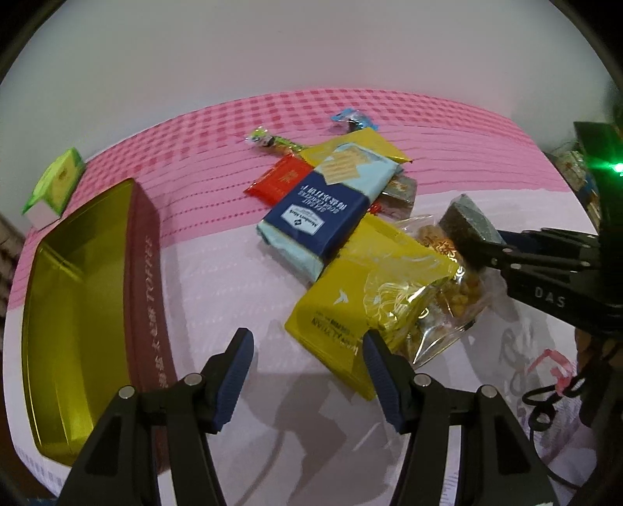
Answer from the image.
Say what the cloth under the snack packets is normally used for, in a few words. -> covering a table
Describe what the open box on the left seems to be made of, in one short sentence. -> It seems to be made of cardboard with a shiny gold lining.
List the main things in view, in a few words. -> snack packets, open box, tablecloth, robot grippers, cables
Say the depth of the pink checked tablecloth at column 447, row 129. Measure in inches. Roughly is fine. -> 11 inches
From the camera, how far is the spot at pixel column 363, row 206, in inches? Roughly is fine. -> 6 inches
